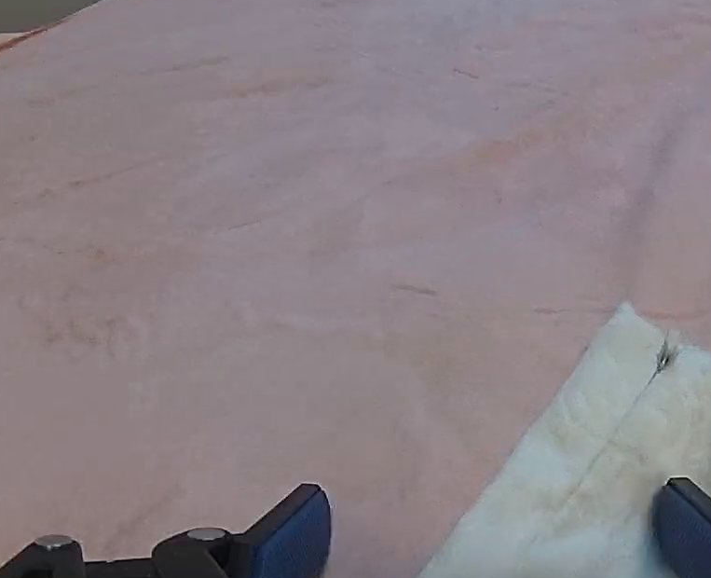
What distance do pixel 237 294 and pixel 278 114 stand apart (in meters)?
0.10

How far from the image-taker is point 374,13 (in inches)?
12.50

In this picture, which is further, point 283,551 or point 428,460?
point 428,460

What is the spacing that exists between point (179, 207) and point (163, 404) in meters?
0.09

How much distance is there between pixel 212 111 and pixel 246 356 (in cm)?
14.0

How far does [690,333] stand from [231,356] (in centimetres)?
12.4

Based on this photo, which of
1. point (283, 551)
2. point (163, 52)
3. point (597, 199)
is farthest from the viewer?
point (163, 52)

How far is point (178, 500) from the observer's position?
0.548 feet

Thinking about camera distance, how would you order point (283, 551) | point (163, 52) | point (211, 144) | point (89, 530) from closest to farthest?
point (283, 551) < point (89, 530) < point (211, 144) < point (163, 52)

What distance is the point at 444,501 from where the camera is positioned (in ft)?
0.49

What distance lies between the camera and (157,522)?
0.540 ft

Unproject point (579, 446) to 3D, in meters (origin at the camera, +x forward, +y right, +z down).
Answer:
(0.148, 0.050, 0.035)

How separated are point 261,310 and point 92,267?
0.08 meters

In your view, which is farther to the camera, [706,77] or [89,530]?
[706,77]

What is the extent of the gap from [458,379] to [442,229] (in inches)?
2.13

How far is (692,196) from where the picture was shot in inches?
7.44

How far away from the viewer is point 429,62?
0.894 ft

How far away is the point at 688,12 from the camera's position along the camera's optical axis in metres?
0.26

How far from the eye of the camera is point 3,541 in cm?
17.3

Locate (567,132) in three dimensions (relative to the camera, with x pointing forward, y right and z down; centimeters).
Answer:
(22.1, 6.9, -5.3)

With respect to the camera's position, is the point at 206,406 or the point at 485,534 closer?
the point at 485,534

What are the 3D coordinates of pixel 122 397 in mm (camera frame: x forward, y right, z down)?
(195, -70, 30)

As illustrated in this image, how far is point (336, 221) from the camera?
220 mm
